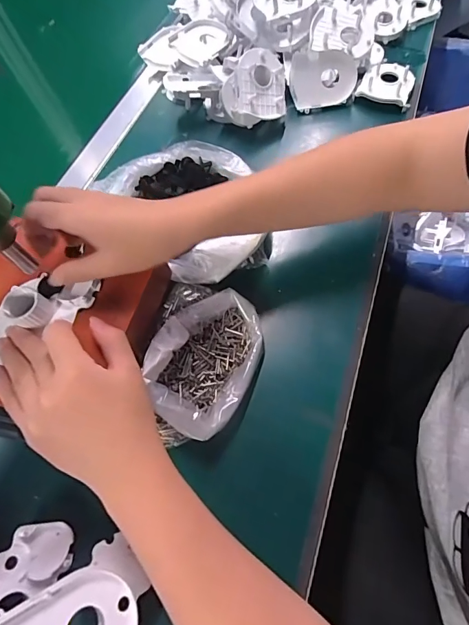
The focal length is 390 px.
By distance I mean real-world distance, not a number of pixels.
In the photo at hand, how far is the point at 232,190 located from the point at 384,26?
417 mm

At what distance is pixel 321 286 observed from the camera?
0.381 metres

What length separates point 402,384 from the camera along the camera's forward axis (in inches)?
19.78

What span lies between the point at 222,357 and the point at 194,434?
0.070 meters

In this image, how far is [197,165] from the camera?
1.395 feet

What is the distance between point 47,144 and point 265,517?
100.9cm

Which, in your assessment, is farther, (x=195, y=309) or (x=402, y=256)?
(x=402, y=256)

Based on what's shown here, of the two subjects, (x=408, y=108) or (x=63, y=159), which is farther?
(x=63, y=159)

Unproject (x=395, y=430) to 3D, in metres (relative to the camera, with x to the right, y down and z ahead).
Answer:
(0.192, 0.136, 0.478)

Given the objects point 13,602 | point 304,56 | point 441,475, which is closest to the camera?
point 13,602

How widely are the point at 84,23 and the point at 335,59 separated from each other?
61.7 cm

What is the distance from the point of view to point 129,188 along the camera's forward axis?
0.424 metres

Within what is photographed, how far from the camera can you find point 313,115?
1.536 ft

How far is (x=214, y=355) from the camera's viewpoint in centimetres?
36.4

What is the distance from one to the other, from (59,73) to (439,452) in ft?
3.320

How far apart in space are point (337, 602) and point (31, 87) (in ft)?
3.509

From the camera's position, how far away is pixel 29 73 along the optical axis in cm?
81.9

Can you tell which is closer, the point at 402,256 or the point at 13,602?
the point at 13,602

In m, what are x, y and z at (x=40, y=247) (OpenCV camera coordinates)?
(-0.150, -0.053, 0.304)

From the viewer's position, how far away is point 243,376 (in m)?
0.347

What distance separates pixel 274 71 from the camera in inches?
16.95

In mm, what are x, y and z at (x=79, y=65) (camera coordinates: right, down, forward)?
(-357, -569, 835)

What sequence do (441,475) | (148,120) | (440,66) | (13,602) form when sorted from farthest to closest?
1. (440,66)
2. (148,120)
3. (441,475)
4. (13,602)
